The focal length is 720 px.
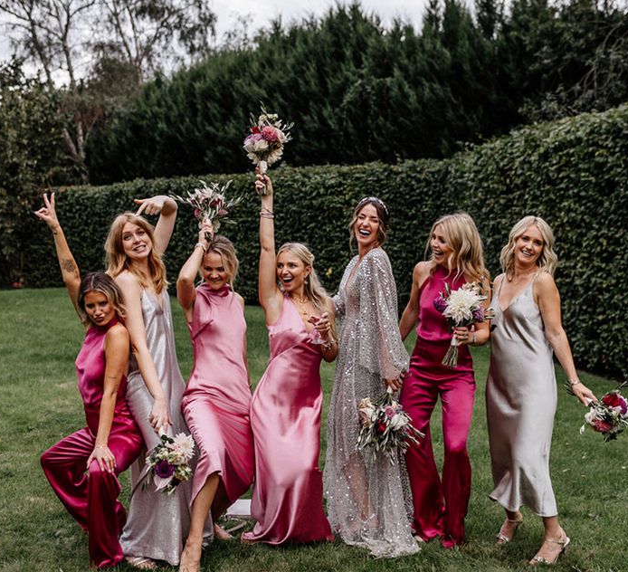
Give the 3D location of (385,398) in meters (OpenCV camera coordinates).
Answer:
(0.46, 0.73, 4.68)

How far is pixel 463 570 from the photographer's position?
169 inches

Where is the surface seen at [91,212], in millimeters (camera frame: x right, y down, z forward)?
(-5930, -1967, 19407)

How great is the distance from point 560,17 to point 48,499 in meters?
14.0

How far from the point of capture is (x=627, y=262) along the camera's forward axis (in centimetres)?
854

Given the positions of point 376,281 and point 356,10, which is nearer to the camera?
point 376,281

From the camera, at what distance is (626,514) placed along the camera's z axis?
5.17 m

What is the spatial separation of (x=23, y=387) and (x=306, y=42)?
46.4ft

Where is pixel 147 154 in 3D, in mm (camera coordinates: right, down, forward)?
(-5249, -4138, 22866)

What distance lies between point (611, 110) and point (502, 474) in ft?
19.1

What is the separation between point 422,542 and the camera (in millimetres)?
4704

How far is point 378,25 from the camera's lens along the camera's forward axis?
19.1 metres

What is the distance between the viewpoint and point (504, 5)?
16936mm

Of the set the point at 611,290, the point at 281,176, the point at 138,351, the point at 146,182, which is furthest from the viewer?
the point at 146,182

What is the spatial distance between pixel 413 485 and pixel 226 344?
1.55 m

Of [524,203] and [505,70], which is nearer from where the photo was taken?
[524,203]

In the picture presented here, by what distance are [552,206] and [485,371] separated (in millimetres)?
2378

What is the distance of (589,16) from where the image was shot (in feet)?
48.6

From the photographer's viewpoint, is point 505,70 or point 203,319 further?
point 505,70

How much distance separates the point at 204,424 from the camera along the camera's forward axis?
14.7 feet

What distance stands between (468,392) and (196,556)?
6.46 ft

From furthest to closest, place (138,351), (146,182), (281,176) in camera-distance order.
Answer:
1. (146,182)
2. (281,176)
3. (138,351)

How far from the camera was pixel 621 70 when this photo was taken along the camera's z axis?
14.1 m
